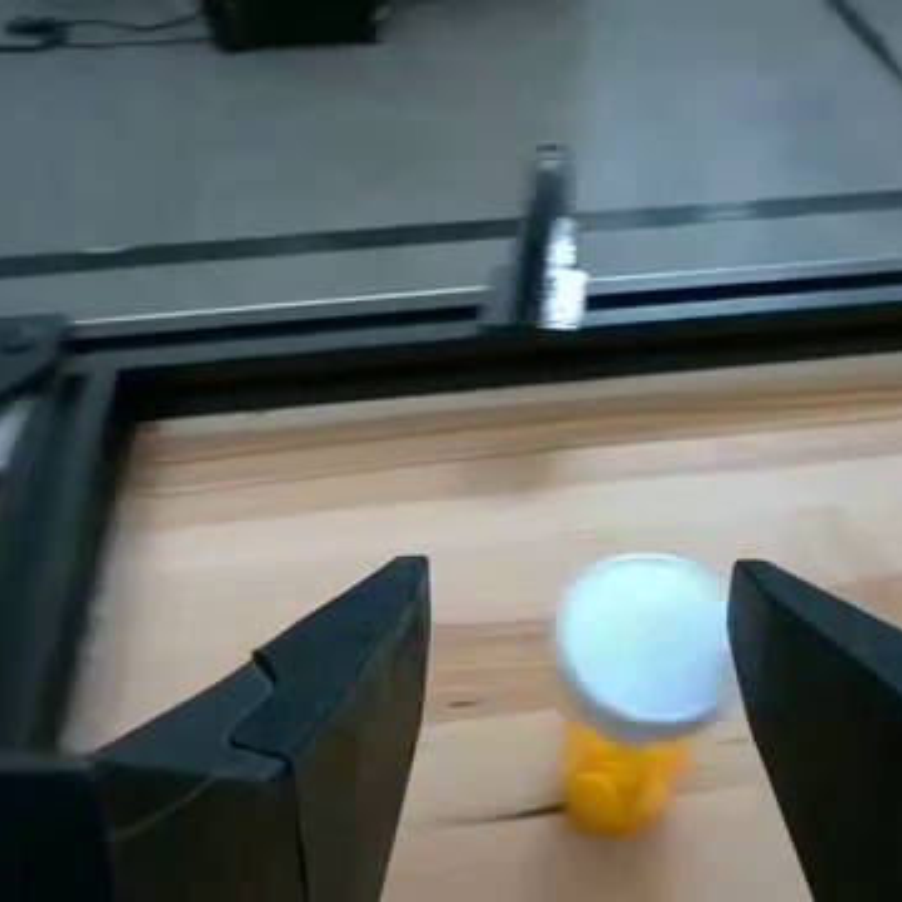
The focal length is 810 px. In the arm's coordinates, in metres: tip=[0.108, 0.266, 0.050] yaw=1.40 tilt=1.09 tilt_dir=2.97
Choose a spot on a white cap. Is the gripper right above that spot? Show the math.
White cap: at (640, 682)
Going straight down, the gripper lands at: (594, 616)
Offset right in the image ≈ 0.006 m
Offset up in the image ≈ -0.009 m
Image right, in the arm's axes = (cos(yaw), sin(yaw)) = (cos(1.40), sin(1.40)) = (0.170, 0.985)
Image up, in the arm's axes = (-sin(yaw), cos(yaw)) = (-0.985, 0.170)
Move = offset right * image right + offset up * image up = 0.006 * (0.170, 0.985) + (-0.009) * (-0.985, 0.170) = (0.010, 0.004) m
Goal = tip + move = (0.108, 0.266) + (0.010, 0.004) = (0.118, 0.270) m
Distance to move = sqrt(0.010^2 + 0.004^2) = 0.011 m
Lined up (within 0.02 m)? 0.011 < 0.02, so yes
